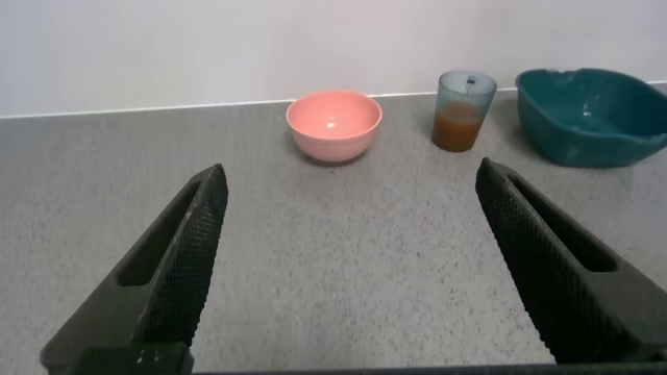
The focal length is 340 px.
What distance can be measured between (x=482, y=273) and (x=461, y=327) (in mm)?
77

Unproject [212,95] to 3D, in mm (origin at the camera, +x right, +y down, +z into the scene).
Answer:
(-239, -189, 697)

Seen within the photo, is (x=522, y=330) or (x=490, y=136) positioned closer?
(x=522, y=330)

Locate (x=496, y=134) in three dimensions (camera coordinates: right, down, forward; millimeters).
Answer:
(302, -91, 596)

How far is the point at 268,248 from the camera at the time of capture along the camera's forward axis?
1.399 ft

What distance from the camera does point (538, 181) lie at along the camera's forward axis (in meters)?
0.503

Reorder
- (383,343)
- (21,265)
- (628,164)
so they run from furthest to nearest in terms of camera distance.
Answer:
1. (628,164)
2. (21,265)
3. (383,343)

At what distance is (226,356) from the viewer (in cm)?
32.9

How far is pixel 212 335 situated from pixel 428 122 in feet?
1.650

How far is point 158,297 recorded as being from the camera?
7.4 centimetres

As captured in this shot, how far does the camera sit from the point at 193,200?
0.098 meters

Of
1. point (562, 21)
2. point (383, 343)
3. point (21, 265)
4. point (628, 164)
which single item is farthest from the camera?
point (562, 21)

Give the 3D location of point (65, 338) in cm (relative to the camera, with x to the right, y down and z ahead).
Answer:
(-5.0, 2.9, 6.4)

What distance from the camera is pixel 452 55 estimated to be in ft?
2.183

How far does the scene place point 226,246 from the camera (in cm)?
43.0

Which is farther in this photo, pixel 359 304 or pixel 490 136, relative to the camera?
pixel 490 136

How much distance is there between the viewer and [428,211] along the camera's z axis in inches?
18.25

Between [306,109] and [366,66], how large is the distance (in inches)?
7.46

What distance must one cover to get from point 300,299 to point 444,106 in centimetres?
35.6

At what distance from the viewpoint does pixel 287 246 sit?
1.401ft

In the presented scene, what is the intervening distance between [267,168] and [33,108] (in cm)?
55.4

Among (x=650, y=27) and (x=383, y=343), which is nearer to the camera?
(x=383, y=343)

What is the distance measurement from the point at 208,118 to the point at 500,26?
0.589 m
